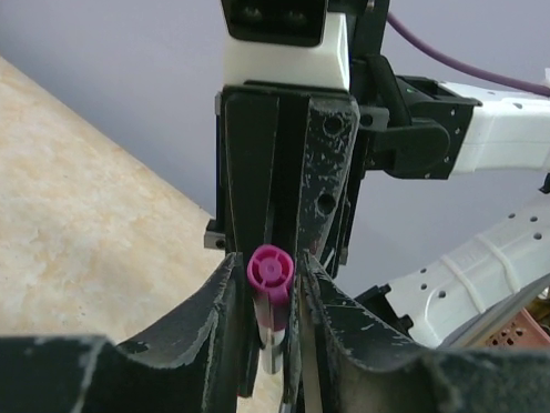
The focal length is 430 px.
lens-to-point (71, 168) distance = 22.0 in
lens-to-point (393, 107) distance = 10.6 in
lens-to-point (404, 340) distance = 3.0 in
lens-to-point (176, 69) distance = 27.6 in
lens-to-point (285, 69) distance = 7.6 in
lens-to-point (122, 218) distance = 21.5 in
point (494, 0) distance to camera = 24.0 in
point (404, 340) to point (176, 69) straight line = 27.4 in
